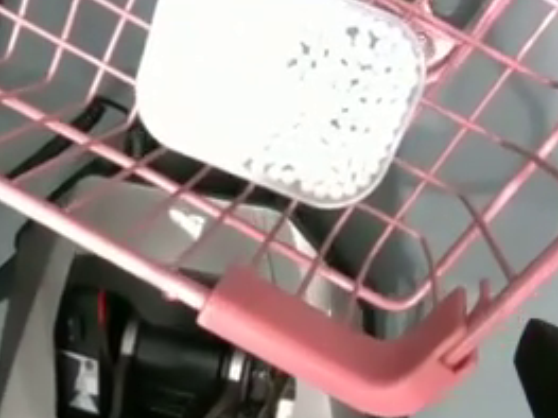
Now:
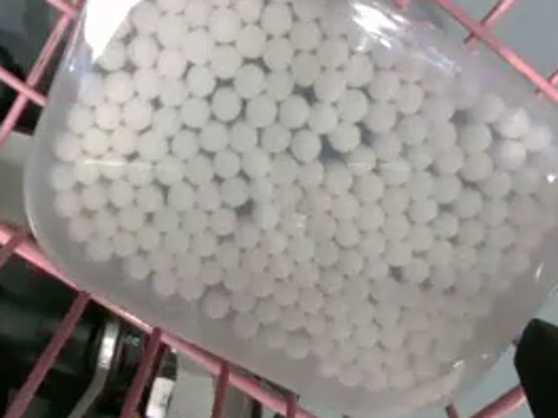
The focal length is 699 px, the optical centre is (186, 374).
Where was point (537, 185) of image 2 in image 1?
[405, 65]
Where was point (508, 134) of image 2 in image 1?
[383, 40]
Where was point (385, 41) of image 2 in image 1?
[311, 2]
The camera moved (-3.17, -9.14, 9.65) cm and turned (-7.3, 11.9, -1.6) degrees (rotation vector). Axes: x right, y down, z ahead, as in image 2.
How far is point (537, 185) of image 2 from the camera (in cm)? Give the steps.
In image 1: (405, 65)
Lens distortion: small
With the camera's turn undone = (405, 65) rotated by (7.3, -11.9, 1.6) degrees = (272, -27)
Parallax in x = 272 − 537 = -265 px
Pixels from centre = 272 − 186 = 86 px
Depth = (focal length × move right − pixels from centre × move ahead) ÷ parallax = (699 × (-3.17) − 86 × 9.65) ÷ (-265) = (-2215.83 − 829.9) ÷ (-265) = -3045.73 ÷ (-265) = 11.5 cm
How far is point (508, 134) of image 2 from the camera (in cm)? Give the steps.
In image 1: (383, 40)
Lens distortion: small
With the camera's turn undone = (383, 40) rotated by (7.3, -11.9, 1.6) degrees = (252, -57)
Parallax in x = 252 − 508 = -256 px
Pixels from centre = 252 − 186 = 66 px
Depth = (focal length × move right − pixels from centre × move ahead) ÷ parallax = (699 × (-3.17) − 66 × 9.65) ÷ (-256) = (-2215.83 − 636.9) ÷ (-256) = -2852.73 ÷ (-256) = 11.1 cm
